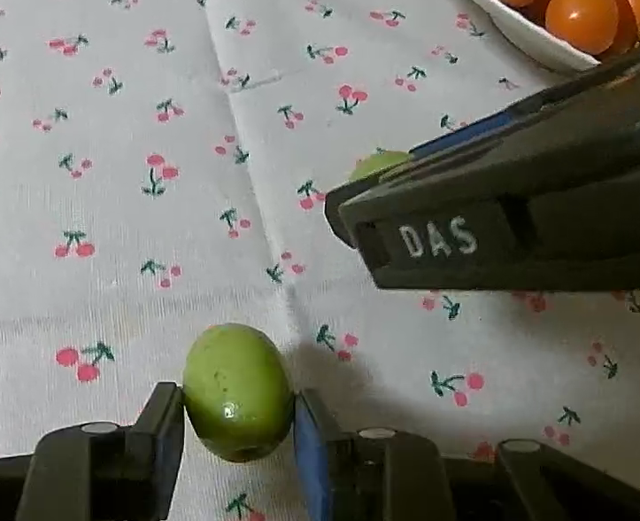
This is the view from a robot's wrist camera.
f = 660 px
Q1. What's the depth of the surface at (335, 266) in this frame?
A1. Roughly 220mm.

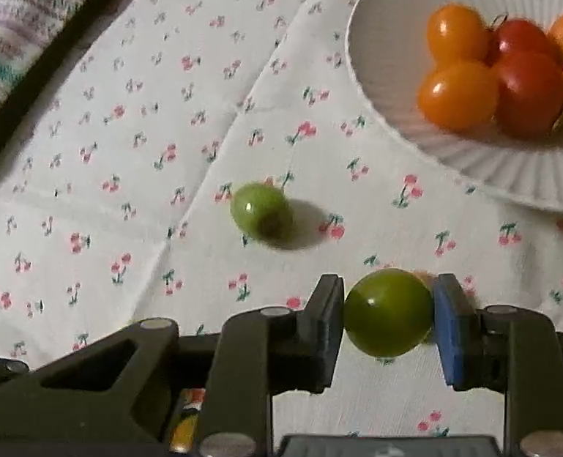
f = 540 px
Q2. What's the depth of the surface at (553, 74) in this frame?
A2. Roughly 213mm.

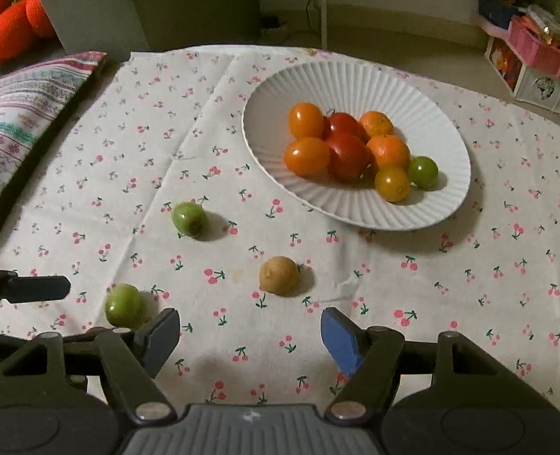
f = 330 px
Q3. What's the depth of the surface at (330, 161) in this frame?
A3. Roughly 253mm.

